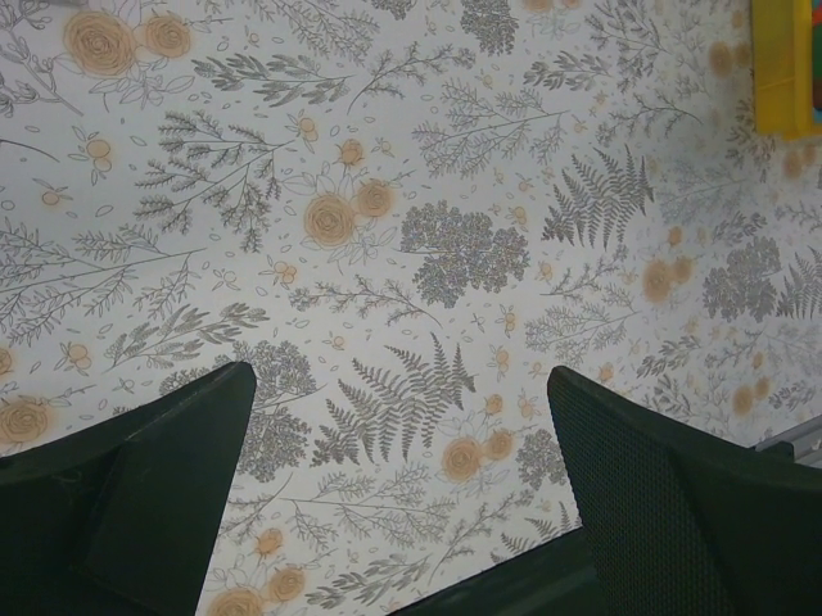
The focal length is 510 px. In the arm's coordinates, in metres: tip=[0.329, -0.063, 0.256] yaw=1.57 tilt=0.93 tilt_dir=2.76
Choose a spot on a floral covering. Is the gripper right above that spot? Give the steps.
Floral covering: at (411, 257)
Where the gripper would land: (252, 324)
Offset right in the image: about 0.127 m
Offset up in the image: about 0.053 m
Image right, in the arm's axes = (cos(yaw), sin(yaw)) = (cos(1.57), sin(1.57)) = (0.001, 1.000)
Image up, in the arm's axes = (-sin(yaw), cos(yaw)) = (-1.000, 0.001)
Move = offset right * image right + offset up * image up = 0.127 * (0.001, 1.000) + 0.053 * (-1.000, 0.001) = (-0.053, 0.127) m
Goal = tip + move = (0.329, -0.063) + (-0.053, 0.127) = (0.276, 0.064) m
Distance to move = sqrt((-0.053)^2 + 0.127^2) = 0.138 m
Lined up (within 0.02 m)? 0.138 >= 0.02, so no
